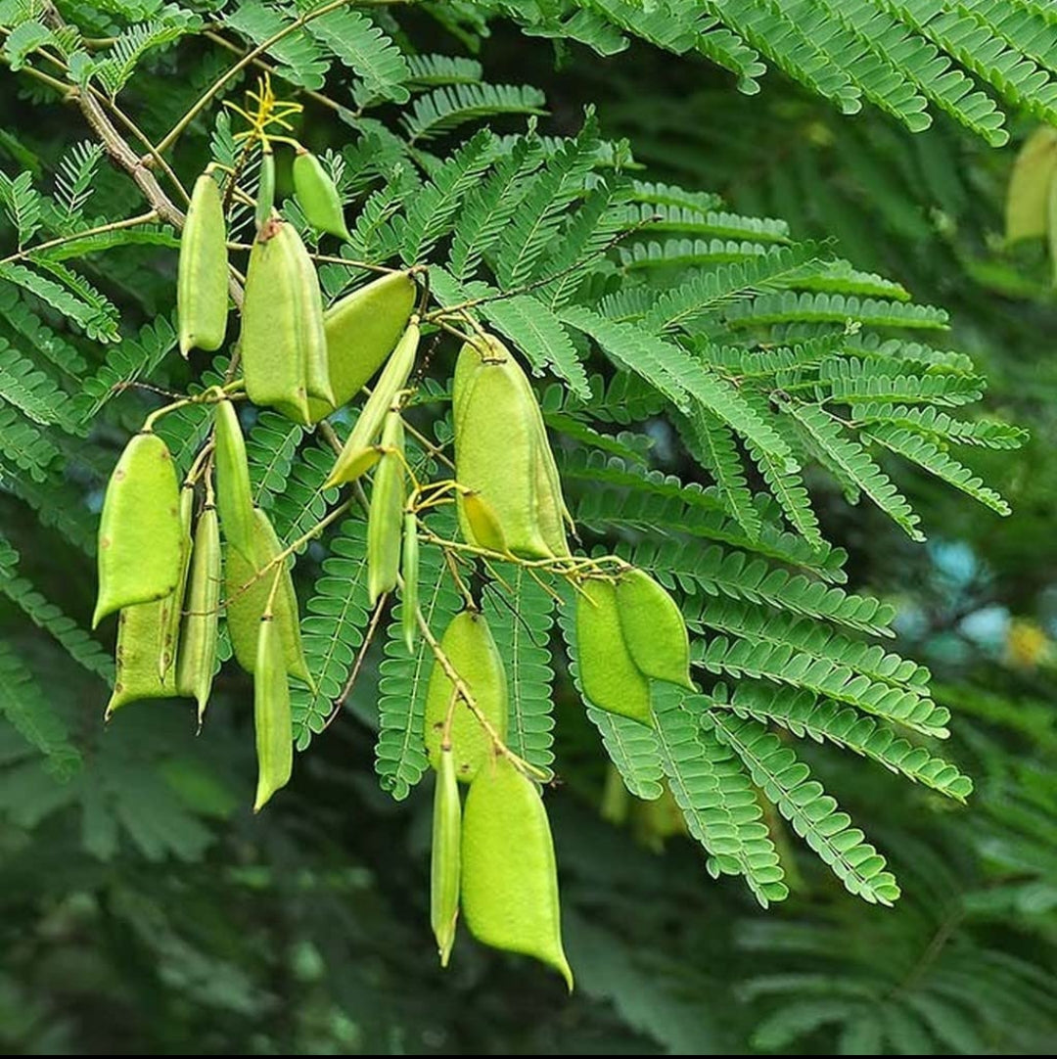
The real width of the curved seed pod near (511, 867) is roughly thirty millimetres.
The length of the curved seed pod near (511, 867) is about seventy-seven millimetres.
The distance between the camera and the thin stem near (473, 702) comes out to eight hundred sixty-three millimetres.
